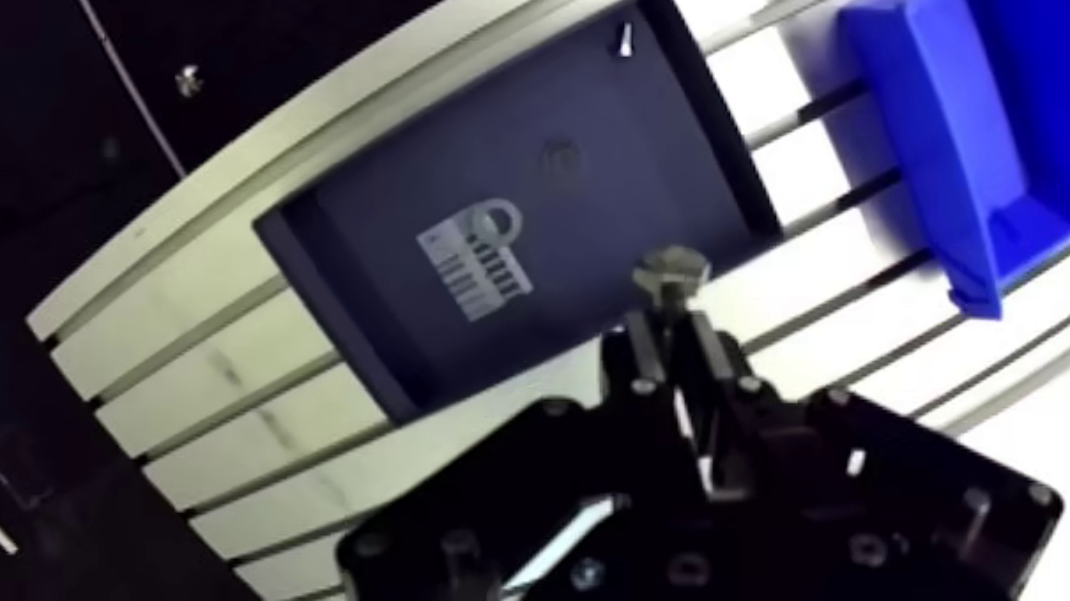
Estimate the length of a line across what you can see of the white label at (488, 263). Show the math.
Real size ≈ 4.9 cm
Endpoints: (460, 211), (508, 299)
Size in pixels = √((508 − 460)² + (299 − 211)²) = 100 px
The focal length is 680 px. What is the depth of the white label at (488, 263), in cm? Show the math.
Depth = focal length × real size ÷ size in pixels = 680 × 4.9 ÷ 100 = 33.3 cm
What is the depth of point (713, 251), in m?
0.318
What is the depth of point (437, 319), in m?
0.332
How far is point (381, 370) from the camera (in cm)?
31.8
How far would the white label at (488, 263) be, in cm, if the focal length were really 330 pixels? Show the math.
Depth = focal length × real size ÷ size in pixels = 330 × 4.9 ÷ 100 = 16.2 cm
